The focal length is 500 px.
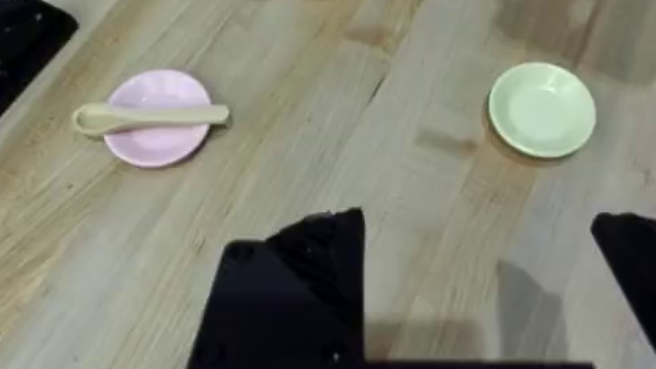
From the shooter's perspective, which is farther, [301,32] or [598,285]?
[301,32]

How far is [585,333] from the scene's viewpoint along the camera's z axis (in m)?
0.319

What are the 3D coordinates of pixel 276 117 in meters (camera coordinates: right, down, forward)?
(-0.038, -0.051, 0.387)

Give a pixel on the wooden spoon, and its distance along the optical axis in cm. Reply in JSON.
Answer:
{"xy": [149, 115], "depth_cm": 37.7}

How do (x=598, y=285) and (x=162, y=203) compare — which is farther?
(x=162, y=203)

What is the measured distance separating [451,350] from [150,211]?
0.226m

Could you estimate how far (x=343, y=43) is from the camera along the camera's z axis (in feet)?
1.340

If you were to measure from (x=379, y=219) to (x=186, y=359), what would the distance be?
154mm

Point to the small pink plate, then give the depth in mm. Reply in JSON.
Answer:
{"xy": [164, 143], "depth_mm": 378}

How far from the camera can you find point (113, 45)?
0.418 meters

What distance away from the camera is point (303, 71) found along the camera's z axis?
1.314 ft

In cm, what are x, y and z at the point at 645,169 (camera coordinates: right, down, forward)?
(23.5, -1.1, 35.7)

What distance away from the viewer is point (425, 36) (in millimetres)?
407

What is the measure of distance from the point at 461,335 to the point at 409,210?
0.298 feet

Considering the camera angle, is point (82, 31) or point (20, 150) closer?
point (20, 150)

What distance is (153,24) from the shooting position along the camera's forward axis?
42.4 centimetres

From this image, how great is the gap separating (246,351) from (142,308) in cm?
23.7

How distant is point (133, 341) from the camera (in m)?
0.334

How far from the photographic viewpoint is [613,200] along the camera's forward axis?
1.147 feet
